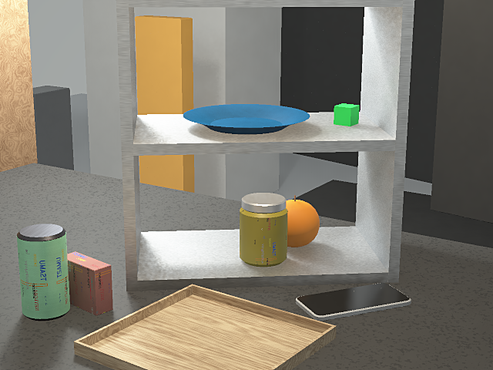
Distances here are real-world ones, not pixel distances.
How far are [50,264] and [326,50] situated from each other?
392.4cm

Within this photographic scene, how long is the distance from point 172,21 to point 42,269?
6.693ft

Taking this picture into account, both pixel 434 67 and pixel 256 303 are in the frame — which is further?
pixel 434 67

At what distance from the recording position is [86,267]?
1.168m

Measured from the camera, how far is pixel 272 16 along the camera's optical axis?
4.096 m

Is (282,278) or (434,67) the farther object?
(434,67)

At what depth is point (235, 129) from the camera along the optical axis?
1256 millimetres

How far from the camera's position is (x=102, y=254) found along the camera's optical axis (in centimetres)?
141.3

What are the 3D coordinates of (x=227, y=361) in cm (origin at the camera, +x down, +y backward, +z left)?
(21.9, -103.9, 2.3)

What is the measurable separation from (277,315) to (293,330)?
3.9cm

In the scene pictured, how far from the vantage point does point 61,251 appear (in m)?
1.146

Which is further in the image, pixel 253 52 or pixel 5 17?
pixel 253 52

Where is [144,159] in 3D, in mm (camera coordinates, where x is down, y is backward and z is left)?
(-100, -3266, 397)

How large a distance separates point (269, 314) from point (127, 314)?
7.87 inches

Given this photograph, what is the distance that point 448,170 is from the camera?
129.5 cm

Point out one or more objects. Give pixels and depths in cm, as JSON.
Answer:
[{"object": "tray", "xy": [206, 335], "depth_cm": 111.0}, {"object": "can", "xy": [43, 271], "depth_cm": 113.6}]

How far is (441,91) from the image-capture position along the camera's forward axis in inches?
50.25

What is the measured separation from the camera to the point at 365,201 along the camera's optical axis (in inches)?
56.47
